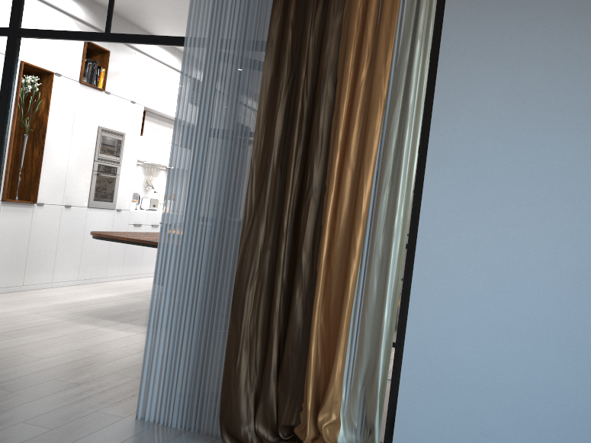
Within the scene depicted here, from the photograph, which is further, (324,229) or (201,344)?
(201,344)

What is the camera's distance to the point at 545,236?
3151 millimetres

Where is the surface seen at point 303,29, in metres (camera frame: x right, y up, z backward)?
(0.04, 0.97, -3.38)

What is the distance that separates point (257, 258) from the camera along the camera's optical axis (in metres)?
3.37

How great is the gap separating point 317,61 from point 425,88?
0.57m

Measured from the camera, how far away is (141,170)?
10419 millimetres

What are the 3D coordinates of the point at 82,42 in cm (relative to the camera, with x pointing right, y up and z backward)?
(-245, 207, -781)

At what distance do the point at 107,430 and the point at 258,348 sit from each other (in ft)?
2.86

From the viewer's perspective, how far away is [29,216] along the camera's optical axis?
289 inches

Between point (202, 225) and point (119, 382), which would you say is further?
point (119, 382)

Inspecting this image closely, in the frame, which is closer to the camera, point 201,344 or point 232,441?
point 232,441

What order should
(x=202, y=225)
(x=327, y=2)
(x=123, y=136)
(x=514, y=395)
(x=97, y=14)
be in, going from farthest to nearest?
(x=123, y=136), (x=97, y=14), (x=202, y=225), (x=327, y=2), (x=514, y=395)

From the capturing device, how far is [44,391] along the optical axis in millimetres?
3982

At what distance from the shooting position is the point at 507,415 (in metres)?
3.19

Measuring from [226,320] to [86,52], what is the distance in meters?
5.91

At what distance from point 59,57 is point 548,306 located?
6151mm

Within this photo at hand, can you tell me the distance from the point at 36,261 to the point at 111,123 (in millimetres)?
2019

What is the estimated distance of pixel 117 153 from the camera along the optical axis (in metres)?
8.76

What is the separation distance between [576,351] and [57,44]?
6328mm

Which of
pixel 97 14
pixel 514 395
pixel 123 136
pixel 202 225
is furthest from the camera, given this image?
pixel 123 136

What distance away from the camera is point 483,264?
127 inches

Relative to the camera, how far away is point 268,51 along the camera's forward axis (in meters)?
3.41

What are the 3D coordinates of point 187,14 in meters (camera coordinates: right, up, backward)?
(-0.64, 1.23, -3.98)
